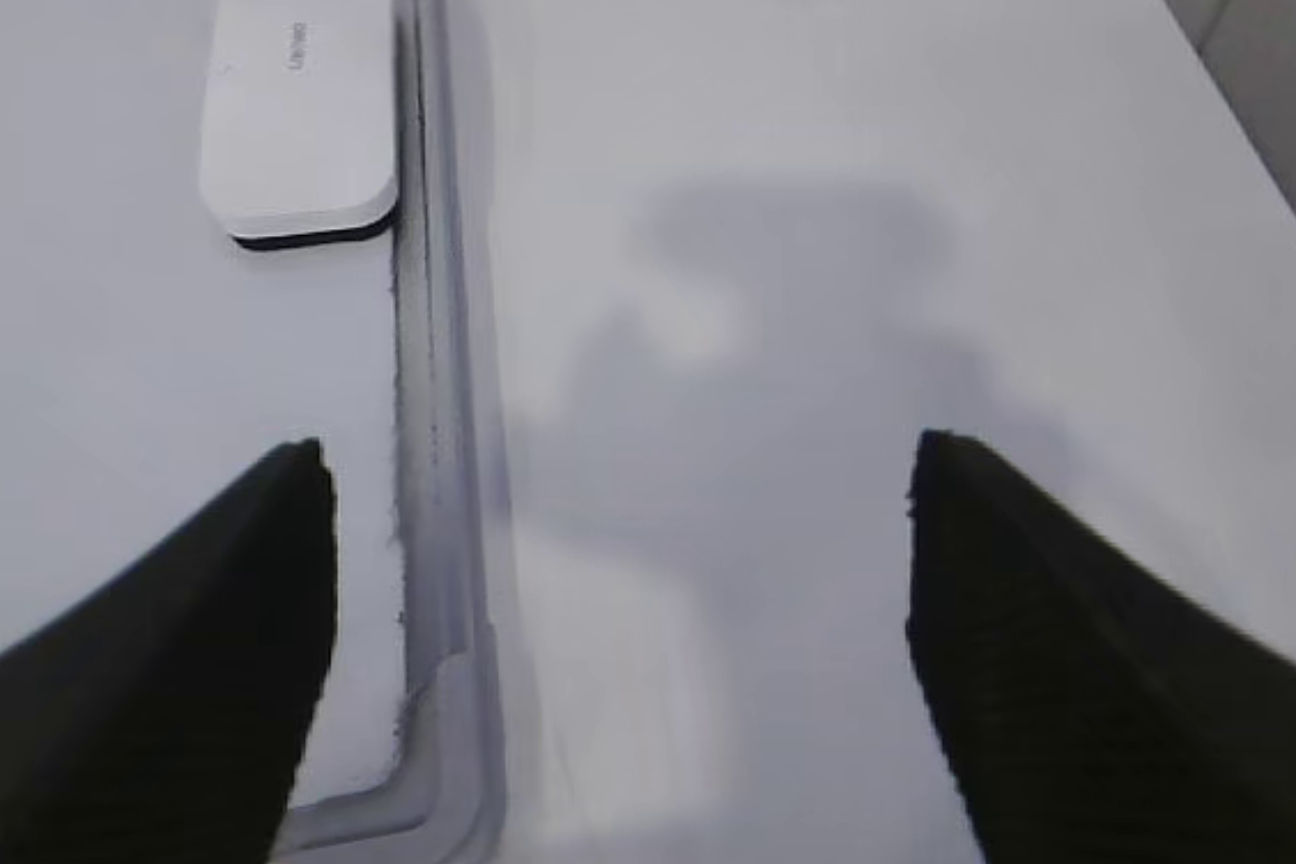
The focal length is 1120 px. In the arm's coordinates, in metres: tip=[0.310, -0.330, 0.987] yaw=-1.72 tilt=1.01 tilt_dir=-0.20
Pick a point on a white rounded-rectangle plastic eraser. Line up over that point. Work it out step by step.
White rounded-rectangle plastic eraser: at (299, 79)
Where the gripper would land: (552, 800)
Error right in the image ≈ -0.088 m
Error up in the image ≈ 0.218 m
Image right, in the arm's axes = (cos(yaw), sin(yaw)) = (cos(-1.72), sin(-1.72)) = (-0.149, -0.989)
Image up, in the arm's axes = (-sin(yaw), cos(yaw)) = (0.989, -0.149)
Move = error right * image right + error up * image up = -0.088 * (-0.149, -0.989) + 0.218 * (0.989, -0.149) = (0.229, 0.055) m
New position = tip + move = (0.310, -0.330) + (0.229, 0.055) = (0.539, -0.275) m
Length of the move = sqrt(0.229^2 + 0.055^2) = 0.236 m
Lined up before moving (within 0.02 m)? 0.236 >= 0.02, so no
